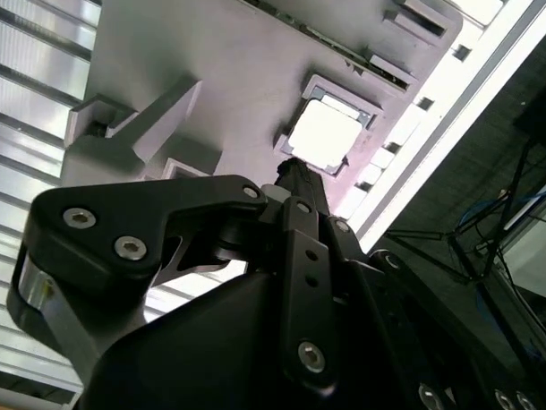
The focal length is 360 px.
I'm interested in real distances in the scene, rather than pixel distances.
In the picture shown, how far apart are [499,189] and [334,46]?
127.2cm

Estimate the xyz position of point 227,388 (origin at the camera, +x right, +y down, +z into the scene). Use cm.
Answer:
(-0.8, 3.2, 6.1)

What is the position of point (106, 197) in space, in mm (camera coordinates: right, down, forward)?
(-40, -2, 85)

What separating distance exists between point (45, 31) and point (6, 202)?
0.550 ft

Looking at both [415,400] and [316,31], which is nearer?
[415,400]

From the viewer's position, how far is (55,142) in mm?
294

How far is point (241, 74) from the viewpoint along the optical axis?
0.251 meters

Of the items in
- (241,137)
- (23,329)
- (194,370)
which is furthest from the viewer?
(241,137)

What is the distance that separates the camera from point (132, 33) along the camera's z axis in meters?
0.241

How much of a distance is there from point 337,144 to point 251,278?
18.9 cm

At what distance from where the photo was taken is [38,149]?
29.8cm

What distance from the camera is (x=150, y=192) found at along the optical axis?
0.311 feet

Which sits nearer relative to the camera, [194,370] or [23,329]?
[194,370]

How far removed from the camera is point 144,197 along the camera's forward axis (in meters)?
0.092

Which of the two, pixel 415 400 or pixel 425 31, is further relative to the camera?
pixel 425 31

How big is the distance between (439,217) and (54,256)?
55.52 inches

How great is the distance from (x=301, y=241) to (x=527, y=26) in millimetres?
245

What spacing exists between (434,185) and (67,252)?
1.327 m

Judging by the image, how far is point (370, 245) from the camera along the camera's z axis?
0.335 metres

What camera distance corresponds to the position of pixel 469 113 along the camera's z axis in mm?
264

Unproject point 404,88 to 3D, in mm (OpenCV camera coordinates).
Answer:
(85, -76, 229)

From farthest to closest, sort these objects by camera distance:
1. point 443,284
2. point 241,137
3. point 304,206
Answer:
point 443,284, point 241,137, point 304,206

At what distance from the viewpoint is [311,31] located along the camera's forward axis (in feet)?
0.728
